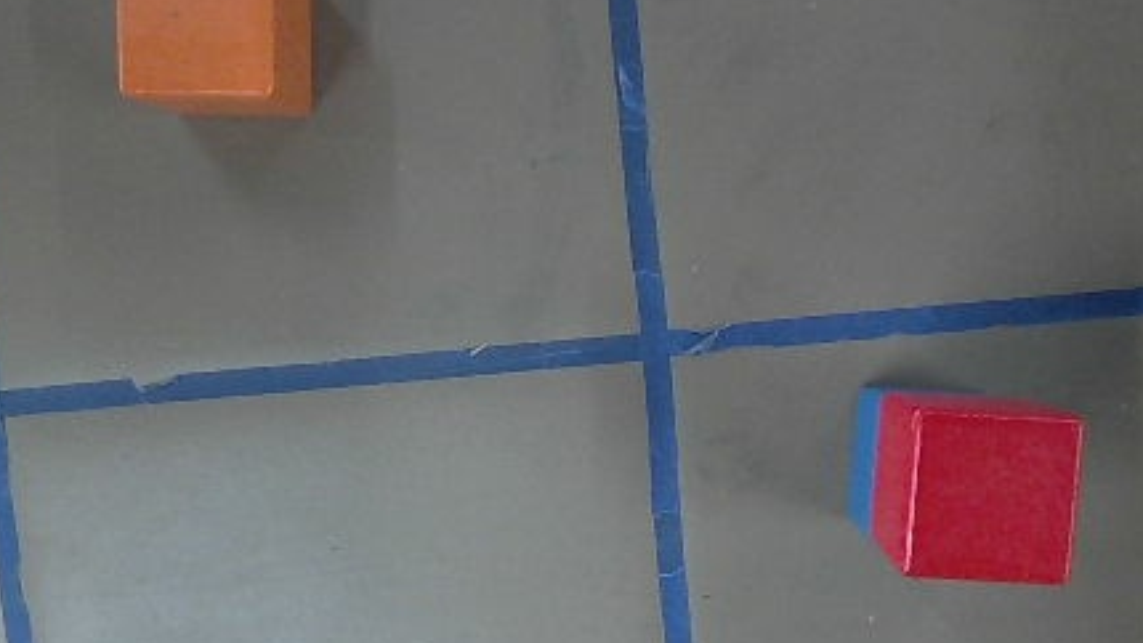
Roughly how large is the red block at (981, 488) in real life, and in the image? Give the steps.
Actual size ≈ 6.2 cm
Edges: (874, 480), (1078, 497)
Size in pixels = √((1078 − 874)² + (497 − 480)²) = 205 px
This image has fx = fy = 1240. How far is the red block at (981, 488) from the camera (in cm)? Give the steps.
Distance = focal length × actual size / size in pixels = 1240 × 6.2 / 205 = 37.5 cm
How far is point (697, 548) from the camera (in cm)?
45.3
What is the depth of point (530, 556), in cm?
45.4
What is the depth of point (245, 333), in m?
0.446
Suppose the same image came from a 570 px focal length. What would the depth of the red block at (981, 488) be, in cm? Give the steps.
Distance = focal length × actual size / size in pixels = 570 × 6.2 / 205 = 17.2 cm
